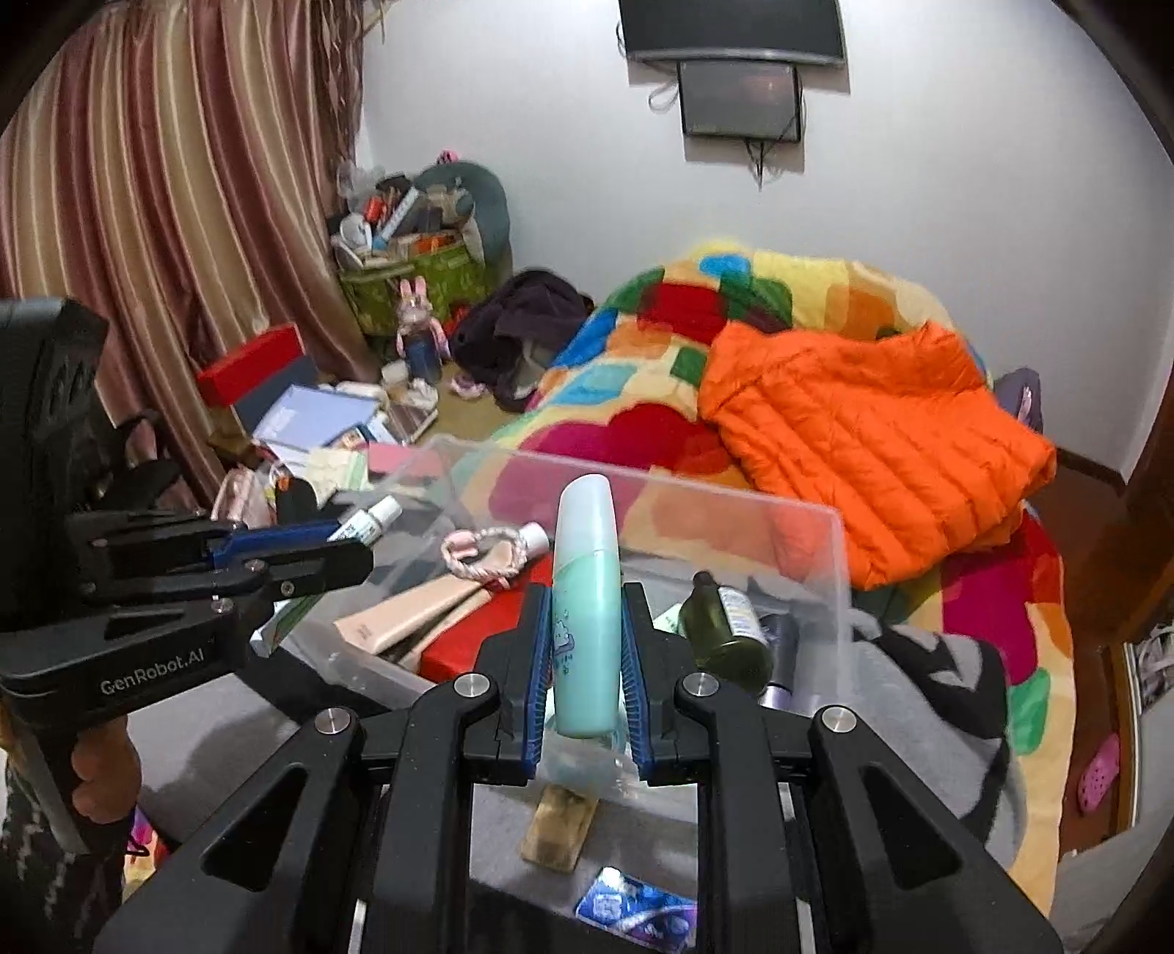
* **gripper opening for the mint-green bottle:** 1.7 centimetres.
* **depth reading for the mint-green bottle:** 10.4 centimetres.
